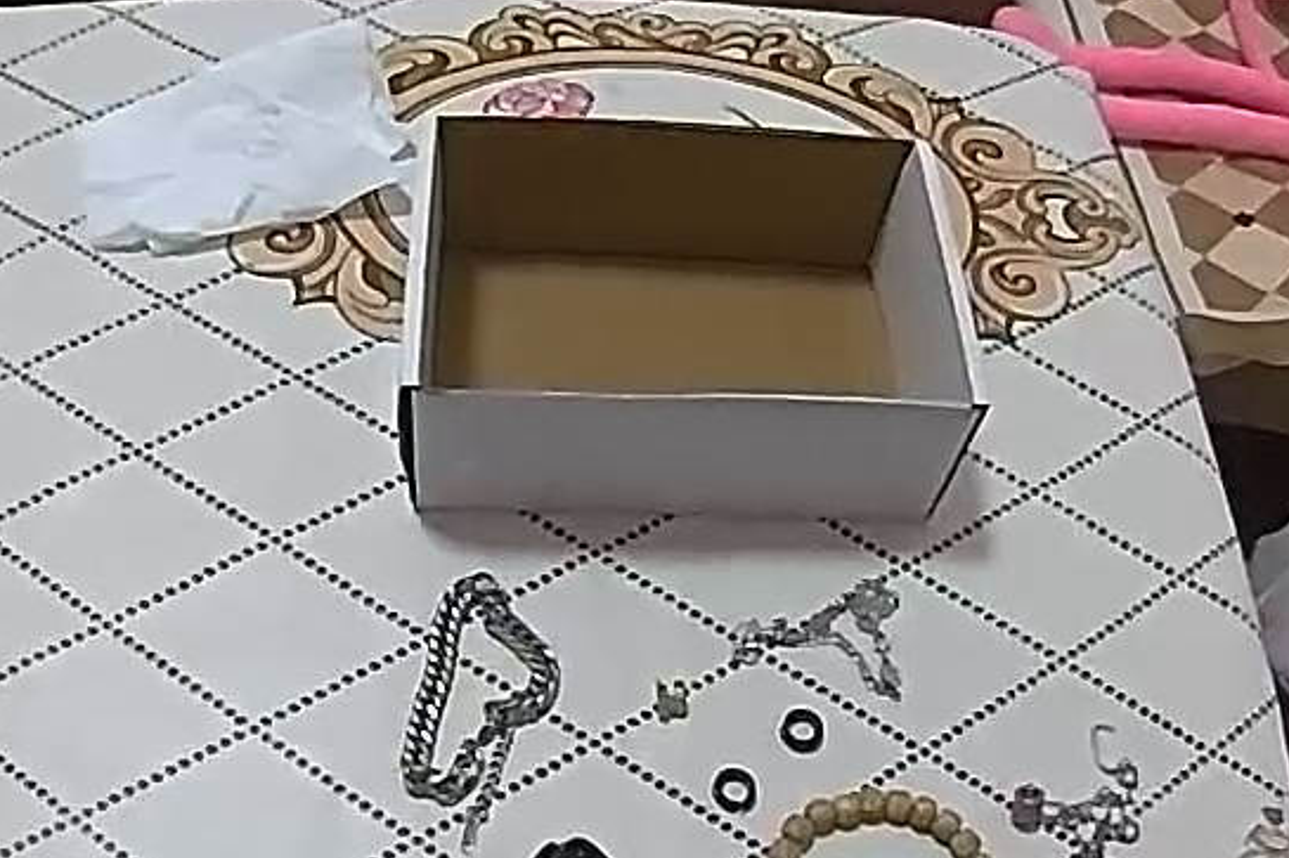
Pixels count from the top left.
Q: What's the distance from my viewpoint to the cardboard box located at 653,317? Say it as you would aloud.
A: fifty-three centimetres
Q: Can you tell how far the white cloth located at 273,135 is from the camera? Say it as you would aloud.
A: fifty-six centimetres
